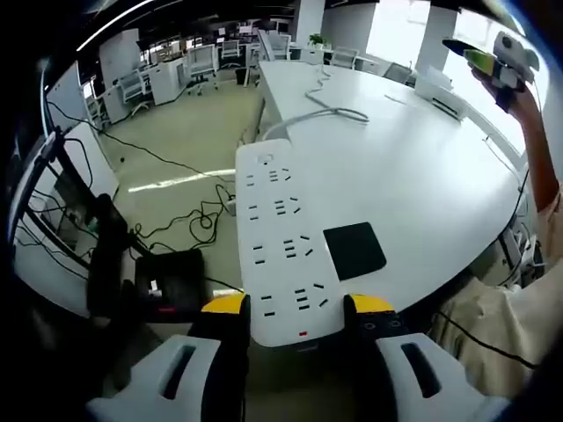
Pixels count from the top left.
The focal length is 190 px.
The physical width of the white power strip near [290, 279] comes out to 7.1 cm.
